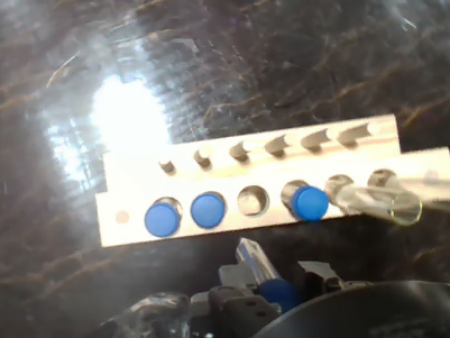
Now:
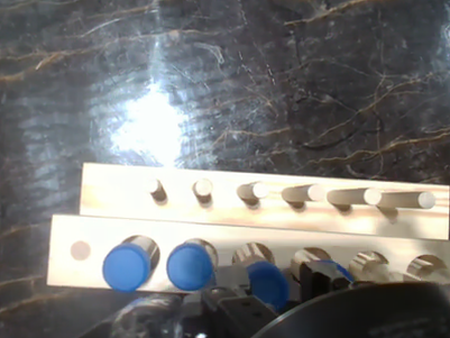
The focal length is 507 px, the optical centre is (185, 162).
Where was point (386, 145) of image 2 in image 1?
[340, 93]
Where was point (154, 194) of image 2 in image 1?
[165, 167]
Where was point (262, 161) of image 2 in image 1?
[244, 125]
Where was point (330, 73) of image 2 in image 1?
[285, 43]
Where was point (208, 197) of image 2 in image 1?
[207, 161]
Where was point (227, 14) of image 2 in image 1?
[192, 11]
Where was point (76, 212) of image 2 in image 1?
[104, 195]
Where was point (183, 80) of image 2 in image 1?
[168, 71]
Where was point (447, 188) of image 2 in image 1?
[392, 116]
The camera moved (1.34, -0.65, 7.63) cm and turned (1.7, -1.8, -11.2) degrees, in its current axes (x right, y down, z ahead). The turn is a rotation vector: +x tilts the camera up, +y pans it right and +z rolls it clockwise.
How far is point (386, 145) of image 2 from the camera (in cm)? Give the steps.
Same point in image 1: (340, 93)
Lens distortion: small
Without the rotation = (340, 93) rotated by (-1.7, 1.8, 11.2) degrees = (366, 141)
Disparity in x = 366 - 386 = -20 px
Pixels from centre = 366 - 185 = 181 px
Depth = (focal length * move right - pixels from centre * move ahead) / disparity = (507 * 1.34 - 181 * 7.63) / (-20) = (679.38 - 1381.03) / (-20) = -701.65 / (-20) = 35.1 cm
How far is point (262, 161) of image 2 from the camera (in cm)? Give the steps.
Same point in image 1: (244, 125)
Lens distortion: small
Without the rotation = (244, 125) rotated by (-1.7, 1.8, 11.2) degrees = (265, 154)
Disparity in y = 154 - 161 = -7 px, too small to triangulate
Estimated depth: about 33.9 cm
